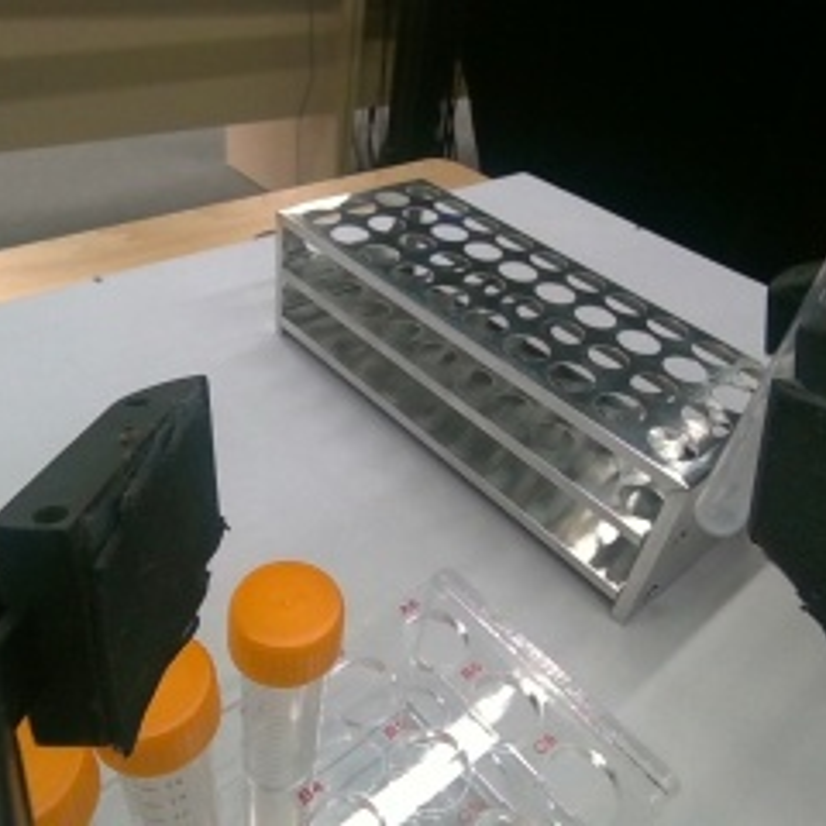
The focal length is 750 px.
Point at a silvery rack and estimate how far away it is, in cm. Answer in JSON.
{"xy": [573, 397], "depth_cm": 28.0}
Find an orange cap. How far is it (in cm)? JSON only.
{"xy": [283, 610], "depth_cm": 13.2}
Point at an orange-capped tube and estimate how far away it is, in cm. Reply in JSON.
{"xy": [170, 779], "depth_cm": 12.2}
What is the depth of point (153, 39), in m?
1.494
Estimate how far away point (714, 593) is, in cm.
30.7
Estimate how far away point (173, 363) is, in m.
0.391
